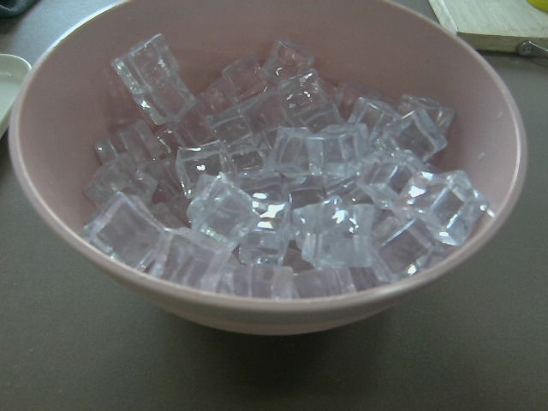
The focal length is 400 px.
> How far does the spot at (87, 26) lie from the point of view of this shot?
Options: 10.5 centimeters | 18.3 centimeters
18.3 centimeters
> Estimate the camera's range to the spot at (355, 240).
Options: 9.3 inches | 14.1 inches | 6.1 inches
6.1 inches
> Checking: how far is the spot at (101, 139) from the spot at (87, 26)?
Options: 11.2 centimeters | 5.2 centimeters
5.2 centimeters
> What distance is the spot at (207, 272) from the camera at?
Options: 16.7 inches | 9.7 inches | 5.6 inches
5.6 inches
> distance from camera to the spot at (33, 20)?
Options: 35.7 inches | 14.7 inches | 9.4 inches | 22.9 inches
14.7 inches
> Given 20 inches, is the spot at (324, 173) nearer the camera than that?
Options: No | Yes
Yes
